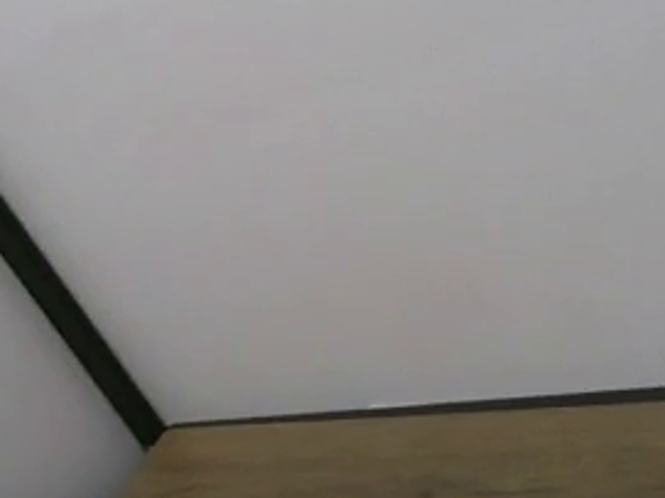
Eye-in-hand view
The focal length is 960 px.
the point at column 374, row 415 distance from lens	85.9cm
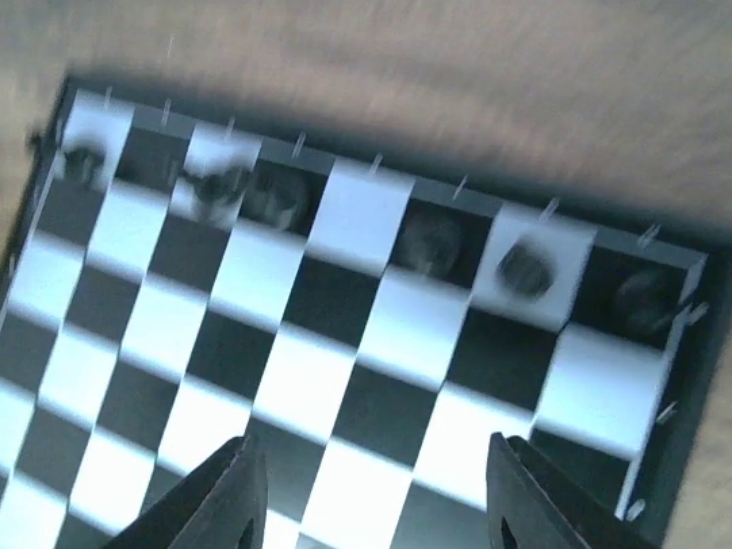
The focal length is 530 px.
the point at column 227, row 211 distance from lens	20.7cm
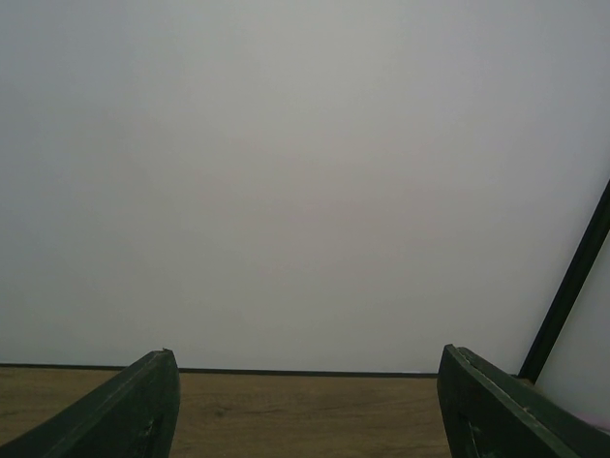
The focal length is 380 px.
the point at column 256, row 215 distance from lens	62.1cm
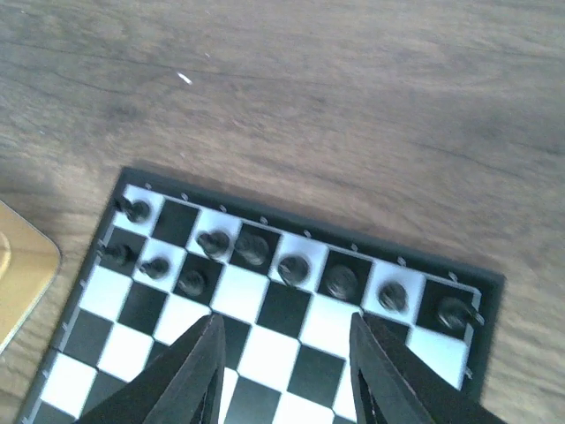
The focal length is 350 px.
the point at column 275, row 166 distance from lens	26.7cm
